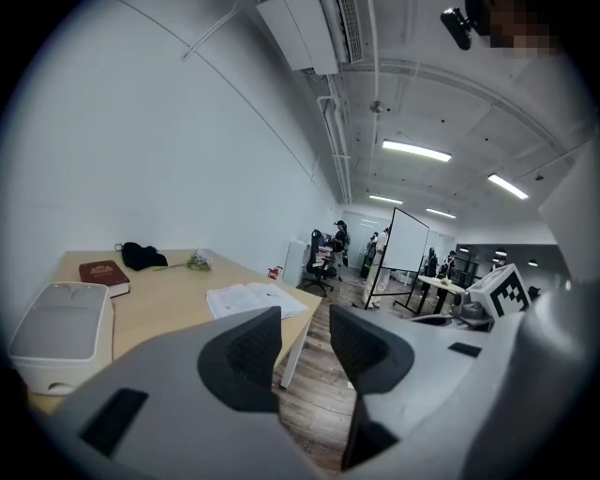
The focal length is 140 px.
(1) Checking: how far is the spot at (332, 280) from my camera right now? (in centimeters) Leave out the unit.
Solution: 341.5
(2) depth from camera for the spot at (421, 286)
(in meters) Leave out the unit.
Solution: 4.168
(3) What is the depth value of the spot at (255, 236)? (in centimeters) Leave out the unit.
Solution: 163.4
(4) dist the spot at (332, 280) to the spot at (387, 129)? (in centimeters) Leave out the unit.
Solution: 377.2
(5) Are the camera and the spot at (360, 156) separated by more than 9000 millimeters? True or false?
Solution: false
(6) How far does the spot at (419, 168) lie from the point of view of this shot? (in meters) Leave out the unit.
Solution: 3.379
